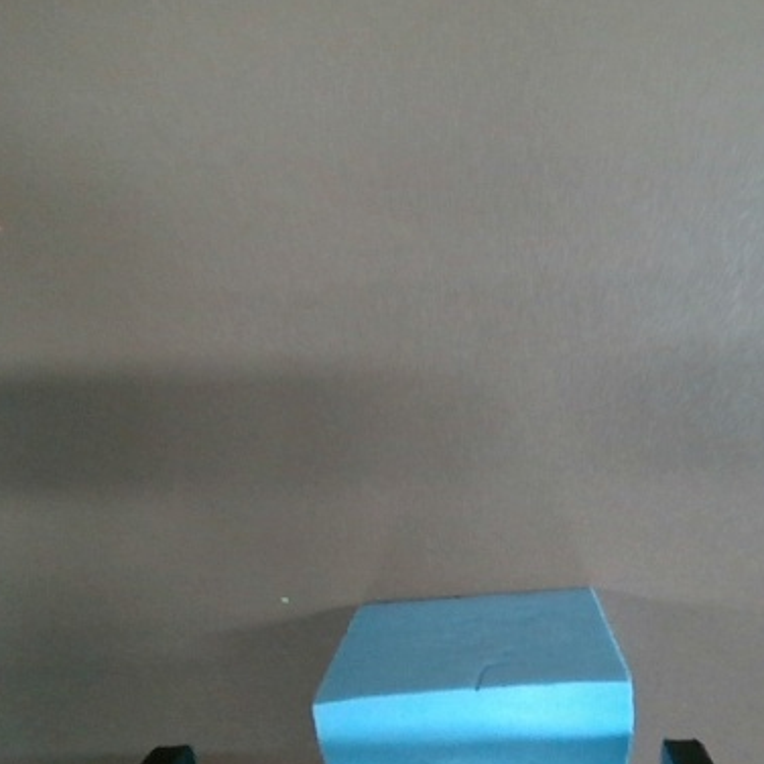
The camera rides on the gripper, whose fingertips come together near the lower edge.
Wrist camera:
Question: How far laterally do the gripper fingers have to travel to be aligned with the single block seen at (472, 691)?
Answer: Right by 9 mm.

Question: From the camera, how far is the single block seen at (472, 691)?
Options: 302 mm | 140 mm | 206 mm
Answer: 140 mm

